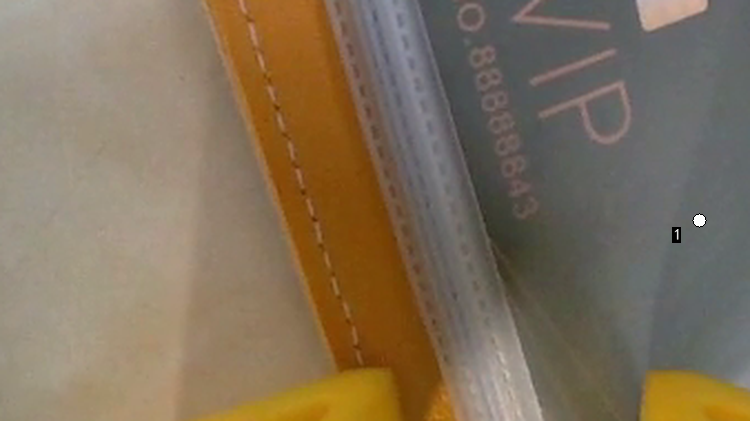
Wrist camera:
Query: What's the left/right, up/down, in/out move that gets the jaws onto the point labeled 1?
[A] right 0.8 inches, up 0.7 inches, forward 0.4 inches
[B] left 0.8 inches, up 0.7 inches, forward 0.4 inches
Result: [A] right 0.8 inches, up 0.7 inches, forward 0.4 inches
